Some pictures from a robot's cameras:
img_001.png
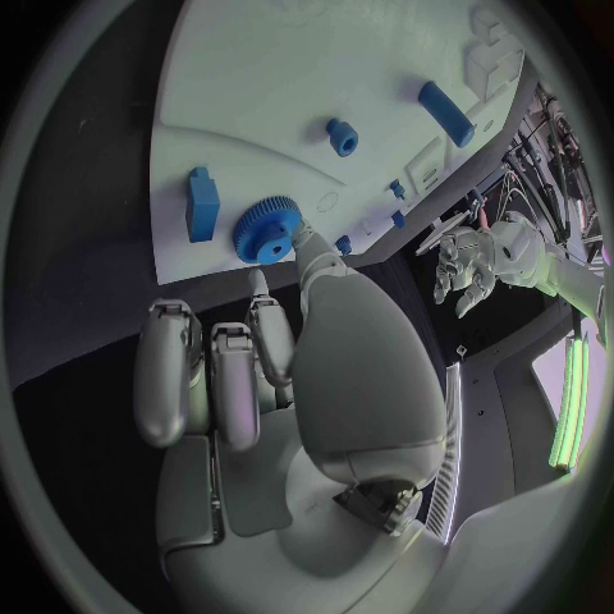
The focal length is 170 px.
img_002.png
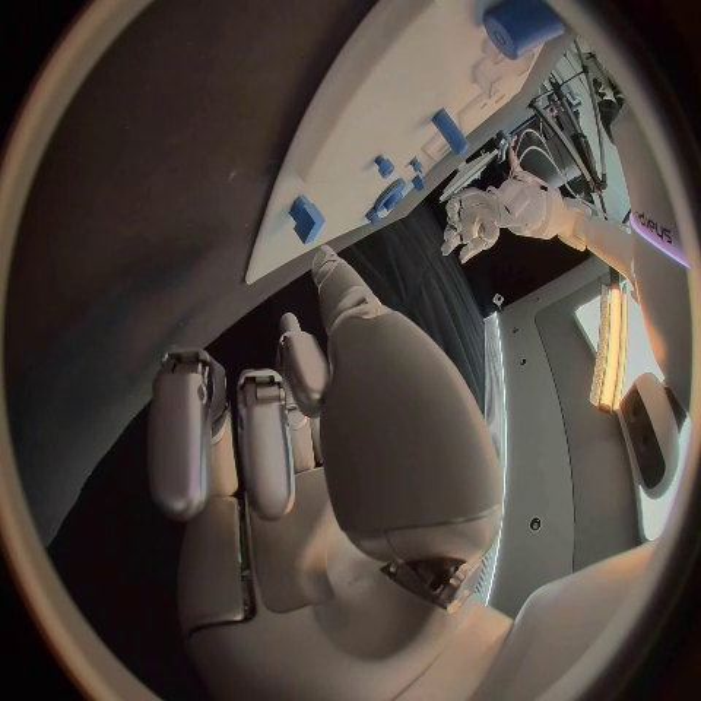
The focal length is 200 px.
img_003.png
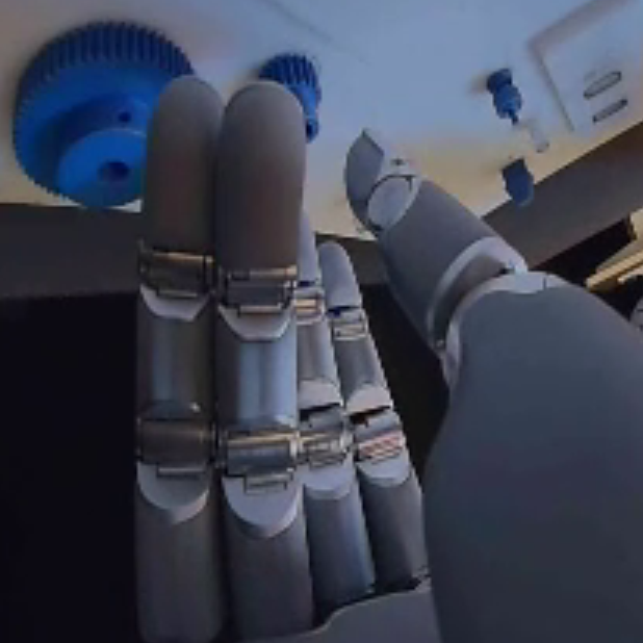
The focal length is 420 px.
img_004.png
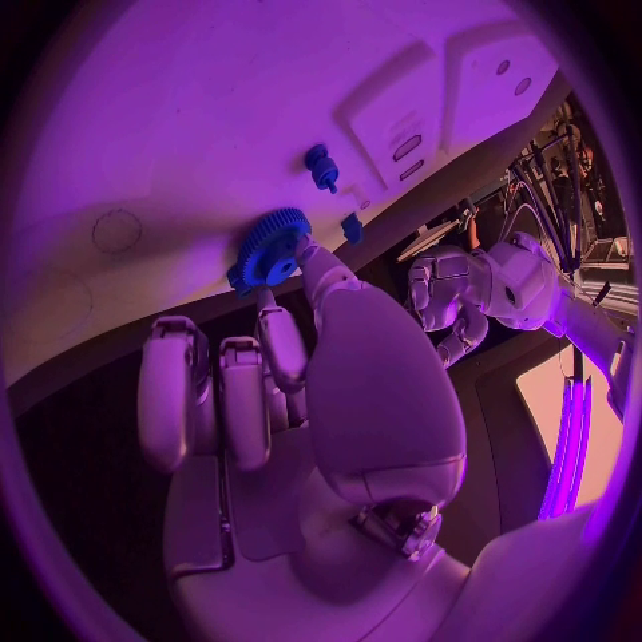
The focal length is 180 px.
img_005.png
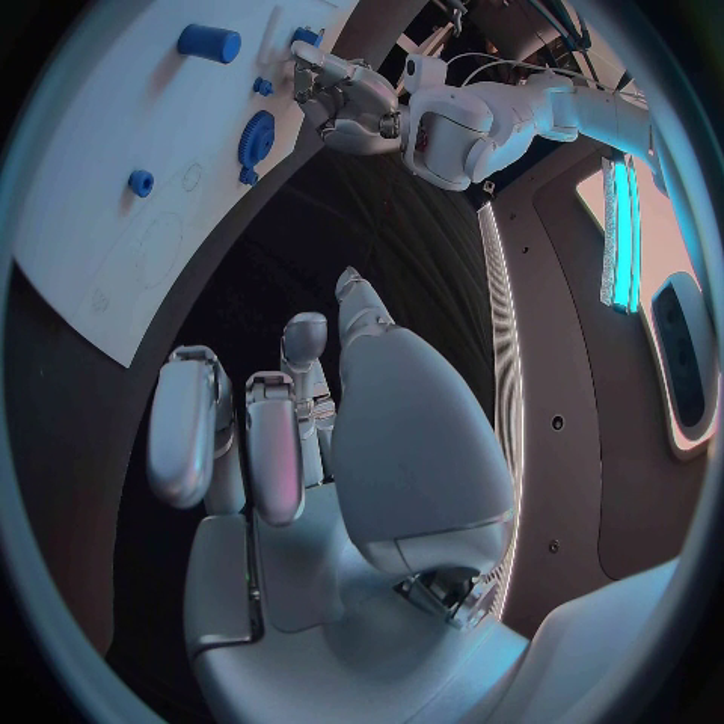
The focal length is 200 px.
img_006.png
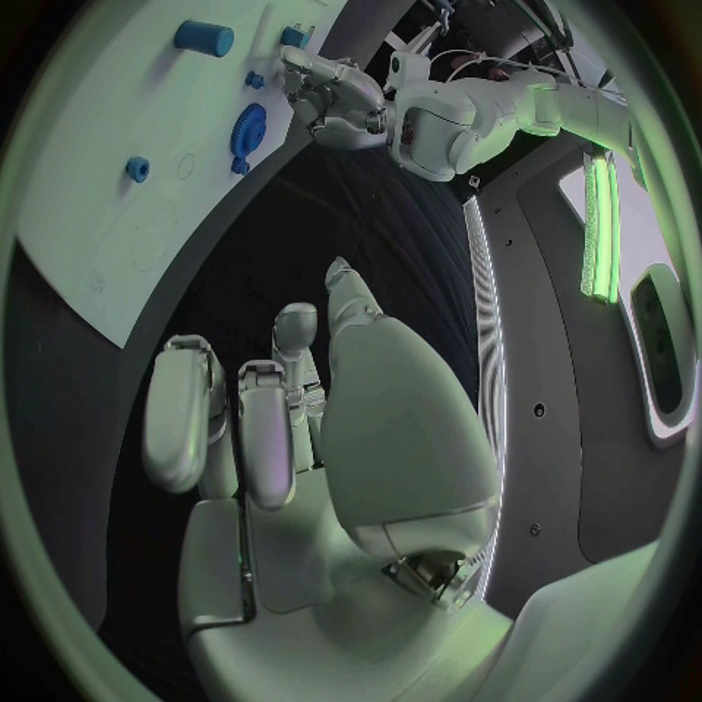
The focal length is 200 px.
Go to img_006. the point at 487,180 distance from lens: 199 centimetres
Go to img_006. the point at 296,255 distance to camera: 58 centimetres
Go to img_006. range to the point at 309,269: 60 centimetres
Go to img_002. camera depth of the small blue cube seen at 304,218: 14 centimetres
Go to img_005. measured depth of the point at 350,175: 79 centimetres
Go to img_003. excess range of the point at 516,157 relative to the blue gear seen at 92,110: 14 centimetres
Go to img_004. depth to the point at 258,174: 8 centimetres
